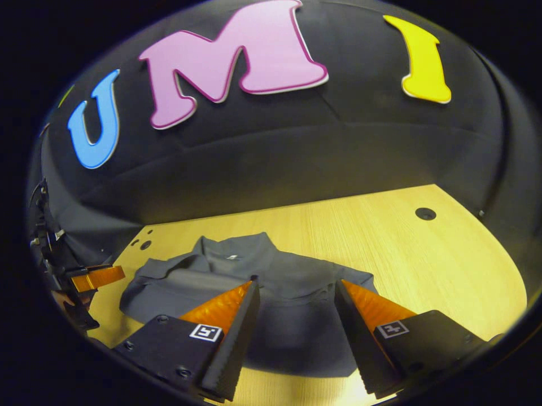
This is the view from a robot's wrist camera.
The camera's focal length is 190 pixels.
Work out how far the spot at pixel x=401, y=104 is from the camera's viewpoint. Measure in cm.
It's about 23.9 cm away.
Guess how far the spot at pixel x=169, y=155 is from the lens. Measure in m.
Roughly 0.355 m.
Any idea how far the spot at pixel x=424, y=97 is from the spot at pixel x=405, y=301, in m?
Best guess: 0.436 m.
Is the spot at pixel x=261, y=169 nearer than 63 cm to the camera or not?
yes
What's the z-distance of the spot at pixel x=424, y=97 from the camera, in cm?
20.9 cm from the camera.
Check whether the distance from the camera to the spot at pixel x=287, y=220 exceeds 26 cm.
yes
